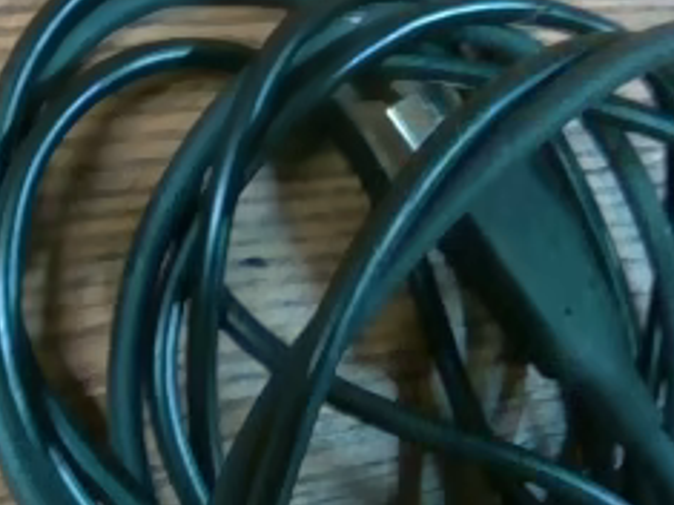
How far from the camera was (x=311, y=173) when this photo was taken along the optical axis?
0.121 metres

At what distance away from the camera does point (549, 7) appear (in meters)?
0.124

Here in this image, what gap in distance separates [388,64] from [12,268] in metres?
0.051

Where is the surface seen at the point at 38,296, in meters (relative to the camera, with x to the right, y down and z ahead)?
(-0.034, 0.005, 0.102)

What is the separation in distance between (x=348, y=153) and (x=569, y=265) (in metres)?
0.030

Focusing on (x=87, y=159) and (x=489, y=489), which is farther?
(x=489, y=489)

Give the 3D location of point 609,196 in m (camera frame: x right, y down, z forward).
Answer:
(0.039, -0.008, 0.144)

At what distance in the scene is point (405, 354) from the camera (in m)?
0.126

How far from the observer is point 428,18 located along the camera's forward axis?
0.113 m

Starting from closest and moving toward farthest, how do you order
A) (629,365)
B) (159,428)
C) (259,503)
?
(259,503), (159,428), (629,365)

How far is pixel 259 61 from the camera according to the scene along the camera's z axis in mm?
104

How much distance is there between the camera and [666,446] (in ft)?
0.388

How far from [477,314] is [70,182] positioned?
0.058 metres

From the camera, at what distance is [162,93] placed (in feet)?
0.367

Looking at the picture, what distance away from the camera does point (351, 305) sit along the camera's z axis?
82 millimetres

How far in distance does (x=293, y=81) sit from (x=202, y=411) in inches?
1.51

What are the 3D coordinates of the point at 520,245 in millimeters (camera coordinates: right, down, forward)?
(22, -1, 116)

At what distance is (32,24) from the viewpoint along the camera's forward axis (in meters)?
0.101

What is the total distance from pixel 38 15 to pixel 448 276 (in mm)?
62

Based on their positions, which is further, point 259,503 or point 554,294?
point 554,294

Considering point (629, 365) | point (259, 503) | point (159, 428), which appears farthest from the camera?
point (629, 365)
